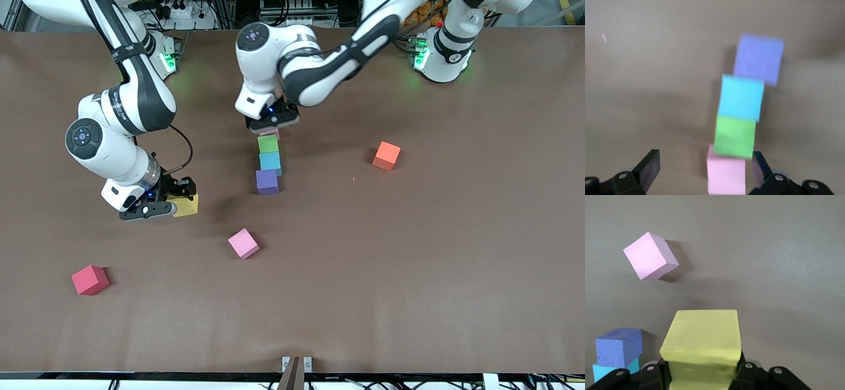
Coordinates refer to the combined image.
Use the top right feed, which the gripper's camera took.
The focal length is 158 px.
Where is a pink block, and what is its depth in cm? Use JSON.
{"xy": [726, 176], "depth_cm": 22.9}
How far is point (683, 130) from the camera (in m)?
0.298
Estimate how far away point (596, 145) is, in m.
0.313
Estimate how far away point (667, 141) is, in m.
0.302
